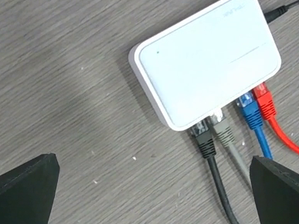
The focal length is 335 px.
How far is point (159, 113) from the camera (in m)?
0.246
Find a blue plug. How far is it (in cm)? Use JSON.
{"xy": [249, 111], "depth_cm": 26.5}
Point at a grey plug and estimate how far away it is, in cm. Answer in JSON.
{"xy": [223, 133], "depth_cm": 26.3}
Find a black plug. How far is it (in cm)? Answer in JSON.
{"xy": [205, 142], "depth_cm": 25.8}
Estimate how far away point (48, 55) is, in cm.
23.2
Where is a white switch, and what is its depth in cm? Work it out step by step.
Location: (208, 57)
Edges: (146, 95), (269, 29)
Size in the image = sqrt((269 - 146)**2 + (95 - 29)**2) = 140 px
Physical size ~ 10.6 cm
Depth = focal length * physical size / size in the image = 335 * 10.6 / 140 = 25.4 cm
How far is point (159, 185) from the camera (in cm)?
27.0
